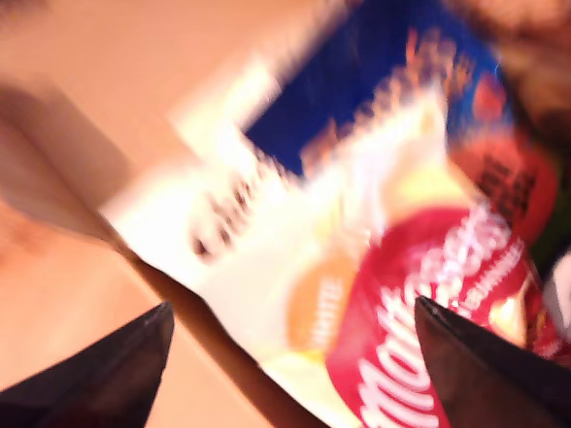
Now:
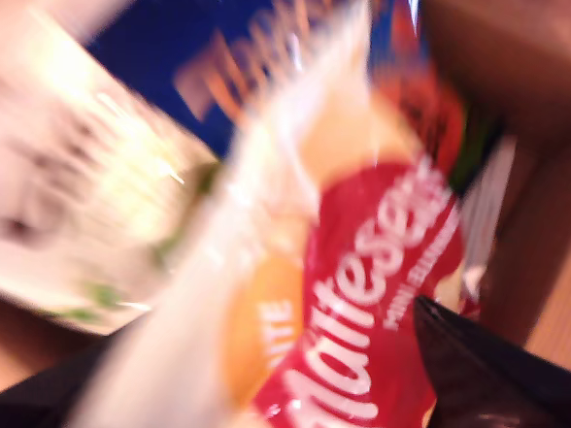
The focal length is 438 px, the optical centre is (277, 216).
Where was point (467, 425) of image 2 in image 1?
on the gripper
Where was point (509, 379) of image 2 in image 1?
on the gripper
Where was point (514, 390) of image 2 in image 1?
on the gripper
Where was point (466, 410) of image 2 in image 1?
on the gripper
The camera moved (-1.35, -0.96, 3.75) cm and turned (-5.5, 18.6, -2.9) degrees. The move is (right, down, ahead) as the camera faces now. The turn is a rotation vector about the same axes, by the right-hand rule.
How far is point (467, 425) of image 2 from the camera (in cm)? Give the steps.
In image 1: it moves with the camera, so can't triangulate
Depth: about 10.2 cm
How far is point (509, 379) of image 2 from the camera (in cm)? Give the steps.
In image 1: it moves with the camera, so can't triangulate
Depth: about 8.6 cm
